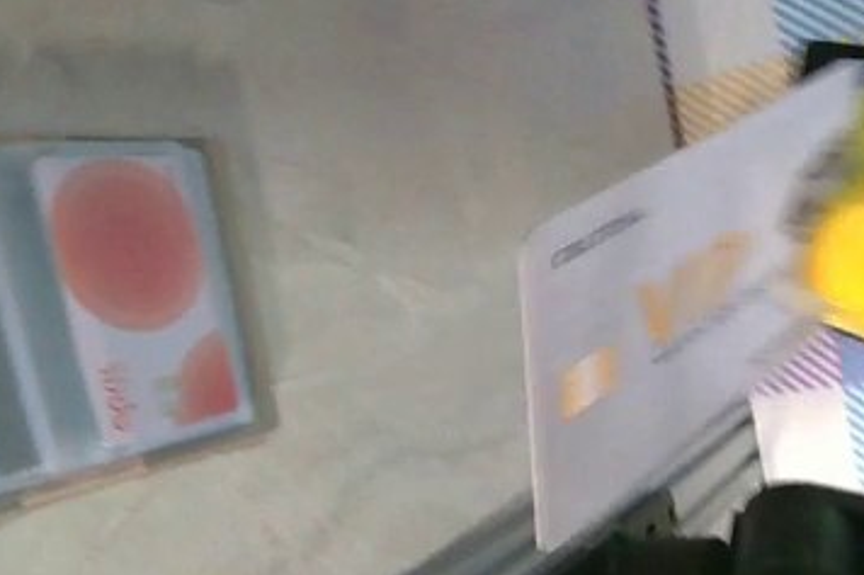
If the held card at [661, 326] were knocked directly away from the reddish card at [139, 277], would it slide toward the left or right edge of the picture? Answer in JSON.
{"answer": "right"}
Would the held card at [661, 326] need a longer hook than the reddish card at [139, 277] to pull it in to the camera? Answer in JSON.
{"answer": "no"}
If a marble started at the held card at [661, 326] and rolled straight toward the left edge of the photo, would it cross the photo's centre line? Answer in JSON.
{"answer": "yes"}
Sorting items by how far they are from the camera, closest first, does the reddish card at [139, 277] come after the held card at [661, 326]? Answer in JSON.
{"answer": "yes"}
